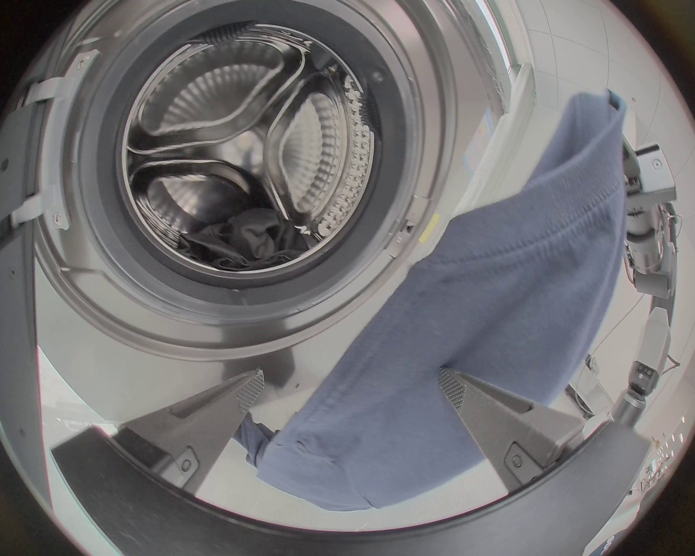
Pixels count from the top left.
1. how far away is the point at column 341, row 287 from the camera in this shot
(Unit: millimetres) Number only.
261
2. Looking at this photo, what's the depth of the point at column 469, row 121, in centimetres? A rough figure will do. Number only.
19
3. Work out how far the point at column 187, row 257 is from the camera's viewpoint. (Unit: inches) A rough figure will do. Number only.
7
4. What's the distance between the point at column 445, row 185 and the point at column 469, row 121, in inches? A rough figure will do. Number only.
4
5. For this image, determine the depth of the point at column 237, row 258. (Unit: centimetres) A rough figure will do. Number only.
25
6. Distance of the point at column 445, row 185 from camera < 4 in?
no
